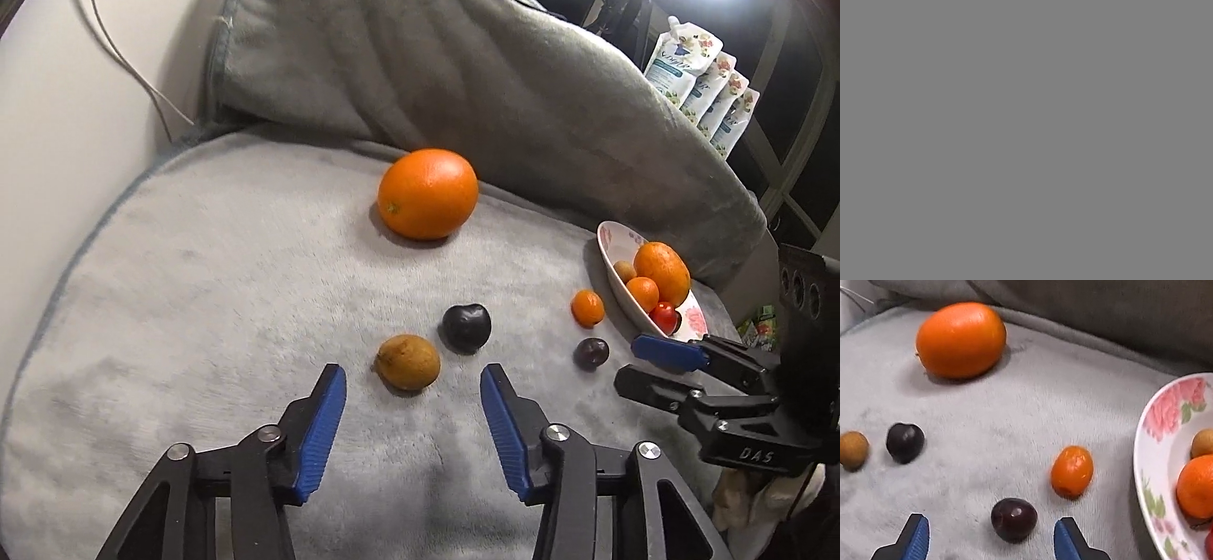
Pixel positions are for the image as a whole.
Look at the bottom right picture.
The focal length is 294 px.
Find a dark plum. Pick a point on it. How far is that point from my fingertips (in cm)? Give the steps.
Where the fingertips would meet: at (991, 528), depth ≈ 12.9 cm
Dark plum: at (1014, 520), depth ≈ 14.2 cm
Ahead = object depth − fingertip depth = 14.2 − 12.9 = 1.3 cm
Right of the fingertips ≈ 1.2 cm
Down from the fingertips ≈ -0.1 cm
Distance = √(ahead² + right² + down²) = √(1.3² + 1.2² + (-0.1)²) = 1.8 cm
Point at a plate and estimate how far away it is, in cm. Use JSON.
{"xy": [1168, 414], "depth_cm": 15.6}
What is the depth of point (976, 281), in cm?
29.2
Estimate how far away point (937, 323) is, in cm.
21.9
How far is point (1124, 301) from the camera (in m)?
0.199
